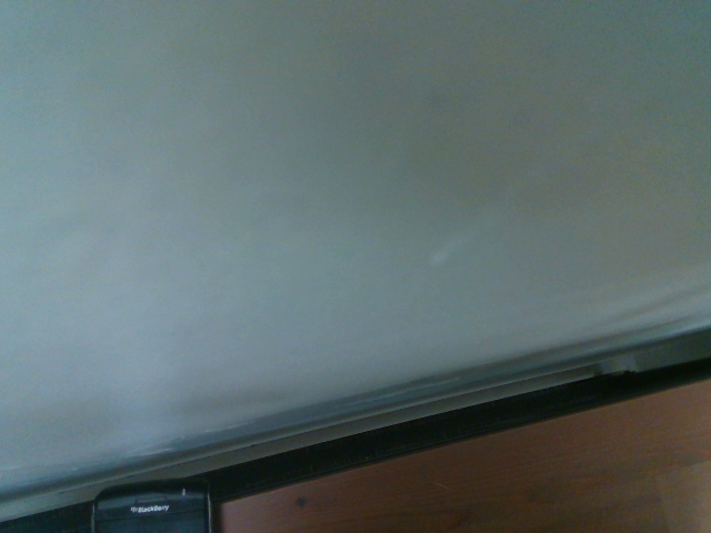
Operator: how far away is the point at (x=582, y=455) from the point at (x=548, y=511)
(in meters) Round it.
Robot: 0.04 meters
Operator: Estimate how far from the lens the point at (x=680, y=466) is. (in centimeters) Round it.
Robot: 37 centimeters
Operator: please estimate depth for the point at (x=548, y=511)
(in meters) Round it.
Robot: 0.36 meters
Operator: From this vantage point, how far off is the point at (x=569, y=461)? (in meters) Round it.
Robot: 0.37 meters
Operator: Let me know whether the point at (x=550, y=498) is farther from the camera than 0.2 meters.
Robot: yes
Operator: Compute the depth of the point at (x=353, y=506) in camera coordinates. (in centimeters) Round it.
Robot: 35 centimeters
